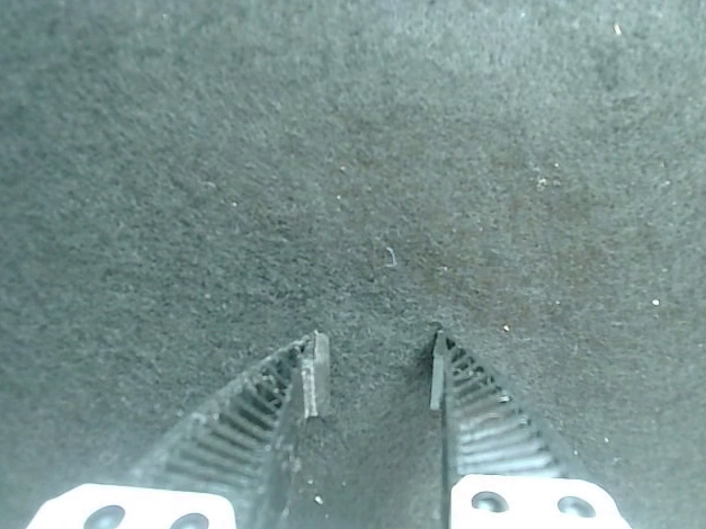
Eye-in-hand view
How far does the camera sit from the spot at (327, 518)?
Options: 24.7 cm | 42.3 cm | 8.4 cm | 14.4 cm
14.4 cm
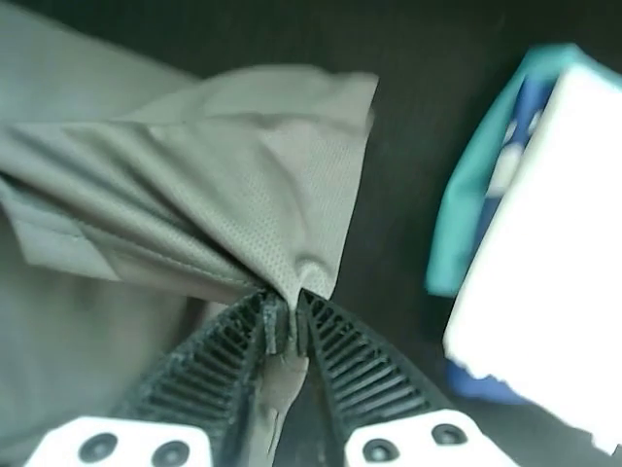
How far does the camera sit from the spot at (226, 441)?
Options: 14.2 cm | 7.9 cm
7.9 cm
